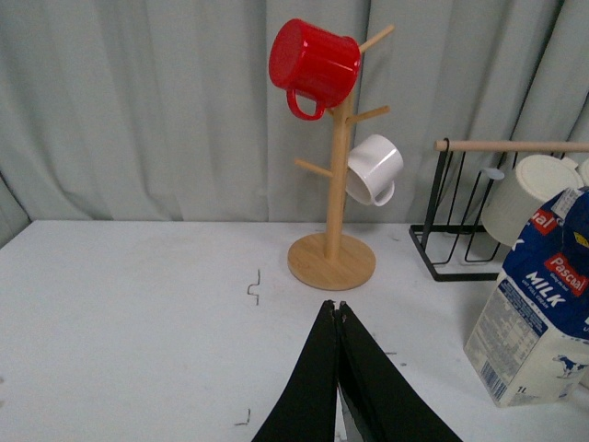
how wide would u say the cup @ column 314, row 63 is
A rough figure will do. Probably around 9 centimeters.
